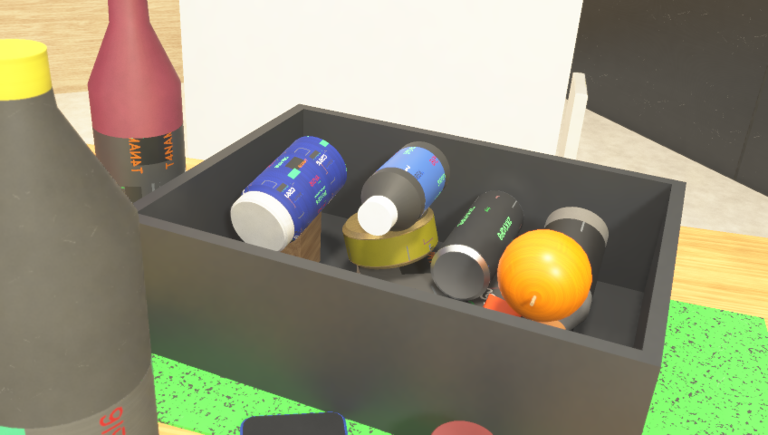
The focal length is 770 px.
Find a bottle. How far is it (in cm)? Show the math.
Location: (403, 188)
Edge pixels: (380, 168), (423, 211)
Apparent span = sqrt((423 - 380)^2 + (211 - 168)^2) = 61 px
Actual span ≈ 5.2 cm
Depth = focal length * actual span / apparent span = 770 * 5.2 / 61 = 65.6 cm
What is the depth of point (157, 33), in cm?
343.7
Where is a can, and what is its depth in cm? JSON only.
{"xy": [476, 246], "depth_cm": 65.0}
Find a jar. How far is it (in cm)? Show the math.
Location: (289, 194)
Edge pixels: (264, 169), (313, 218)
Apparent span = sqrt((313 - 264)^2 + (218 - 169)^2) = 69 px
Actual span ≈ 6.0 cm
Depth = focal length * actual span / apparent span = 770 * 6.0 / 69 = 67.0 cm
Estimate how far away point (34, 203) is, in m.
0.30
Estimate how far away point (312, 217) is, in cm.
67.7
